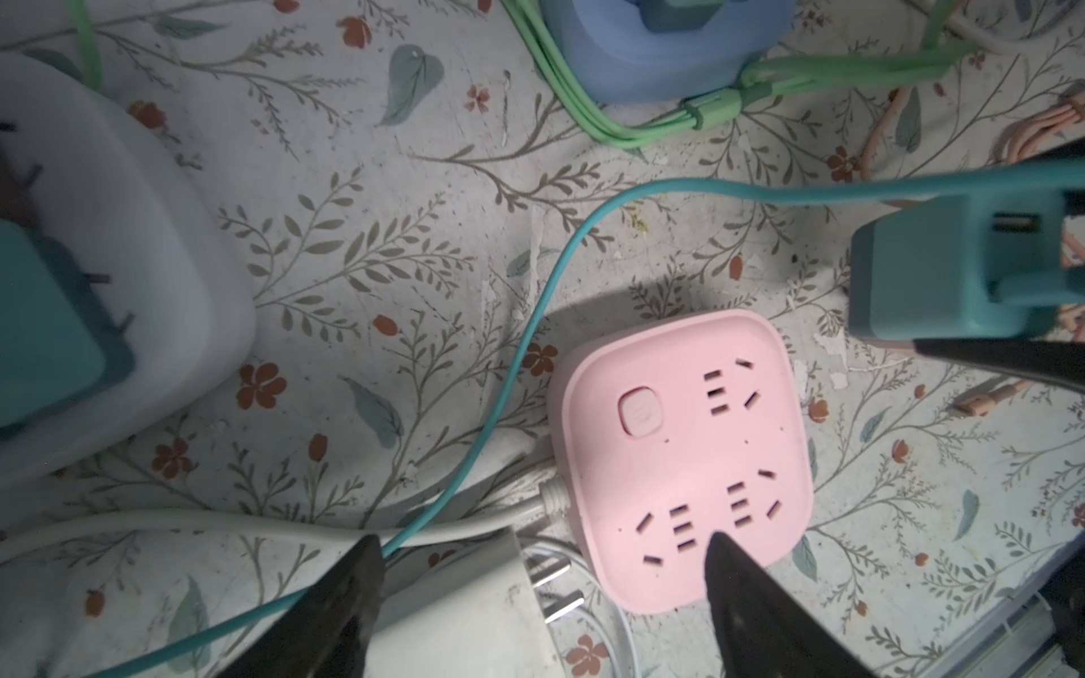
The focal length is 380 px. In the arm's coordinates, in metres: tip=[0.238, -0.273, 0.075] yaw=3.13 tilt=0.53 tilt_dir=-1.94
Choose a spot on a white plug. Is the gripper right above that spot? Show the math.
White plug: at (469, 611)
Where the gripper would land: (506, 474)
Error right in the image ≈ -0.016 m
Error up in the image ≈ -0.032 m
Image right, in the arm's axes = (cos(yaw), sin(yaw)) = (cos(3.13), sin(3.13)) = (-1.000, 0.012)
Image up, in the arm's axes = (-sin(yaw), cos(yaw)) = (-0.012, -1.000)
Move = error right * image right + error up * image up = -0.016 * (-1.000, 0.012) + (-0.032) * (-0.012, -1.000) = (0.016, 0.032) m
New position = tip + move = (0.238, -0.273) + (0.016, 0.032) = (0.254, -0.241) m
Distance to move = sqrt(0.016^2 + 0.032^2) = 0.036 m
Lined up (within 0.02 m)? 0.036 >= 0.02, so no
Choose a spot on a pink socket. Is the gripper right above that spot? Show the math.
Pink socket: at (681, 458)
Where the gripper would land: (506, 474)
Error right in the image ≈ 0.061 m
Error up in the image ≈ 0.011 m
Image right, in the arm's axes = (cos(yaw), sin(yaw)) = (cos(3.13), sin(3.13)) = (-1.000, 0.012)
Image up, in the arm's axes = (-sin(yaw), cos(yaw)) = (-0.012, -1.000)
Move = error right * image right + error up * image up = 0.061 * (-1.000, 0.012) + 0.011 * (-0.012, -1.000) = (-0.061, -0.010) m
New position = tip + move = (0.238, -0.273) + (-0.061, -0.010) = (0.177, -0.283) m
Distance to move = sqrt((-0.061)^2 + (-0.010)^2) = 0.062 m
Lined up (within 0.02 m)? 0.062 >= 0.02, so no
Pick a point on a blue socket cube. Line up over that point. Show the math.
Blue socket cube: at (646, 52)
Where the gripper would land: (506, 474)
Error right in the image ≈ 0.046 m
Error up in the image ≈ 0.150 m
Image right, in the arm's axes = (cos(yaw), sin(yaw)) = (cos(3.13), sin(3.13)) = (-1.000, 0.012)
Image up, in the arm's axes = (-sin(yaw), cos(yaw)) = (-0.012, -1.000)
Move = error right * image right + error up * image up = 0.046 * (-1.000, 0.012) + 0.150 * (-0.012, -1.000) = (-0.048, -0.149) m
New position = tip + move = (0.238, -0.273) + (-0.048, -0.149) = (0.190, -0.422) m
Distance to move = sqrt((-0.048)^2 + (-0.149)^2) = 0.157 m
Lined up to begin with (within 0.02 m)? 0.157 >= 0.02, so no
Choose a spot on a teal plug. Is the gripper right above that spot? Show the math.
Teal plug: at (940, 276)
Where the gripper would land: (506, 474)
Error right in the image ≈ 0.117 m
Error up in the image ≈ 0.069 m
Image right, in the arm's axes = (cos(yaw), sin(yaw)) = (cos(3.13), sin(3.13)) = (-1.000, 0.012)
Image up, in the arm's axes = (-sin(yaw), cos(yaw)) = (-0.012, -1.000)
Move = error right * image right + error up * image up = 0.117 * (-1.000, 0.012) + 0.069 * (-0.012, -1.000) = (-0.118, -0.068) m
New position = tip + move = (0.238, -0.273) + (-0.118, -0.068) = (0.120, -0.341) m
Distance to move = sqrt((-0.118)^2 + (-0.068)^2) = 0.136 m
Lined up (within 0.02 m)? 0.136 >= 0.02, so no
